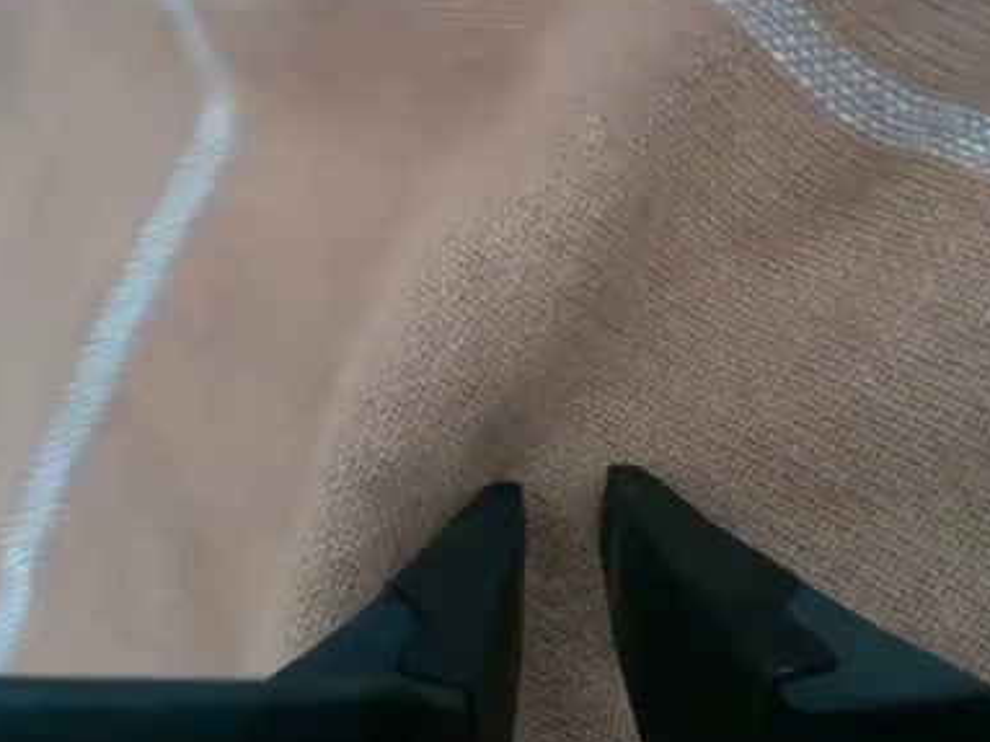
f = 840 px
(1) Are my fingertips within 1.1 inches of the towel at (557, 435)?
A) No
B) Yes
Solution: B
